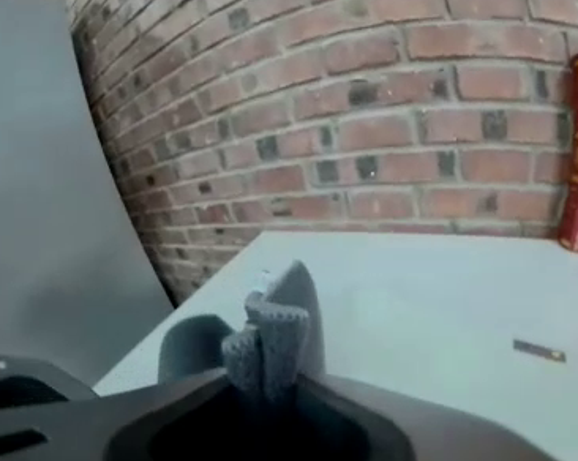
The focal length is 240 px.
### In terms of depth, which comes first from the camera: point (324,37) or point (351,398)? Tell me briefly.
Between point (324,37) and point (351,398), the one more in the foreground is point (351,398).

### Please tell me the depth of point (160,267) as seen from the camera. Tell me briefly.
From the viewpoint of this photo, point (160,267) is 0.754 m away.

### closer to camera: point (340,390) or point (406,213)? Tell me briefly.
Looking at point (340,390) and point (406,213), the camera sits closer to point (340,390).

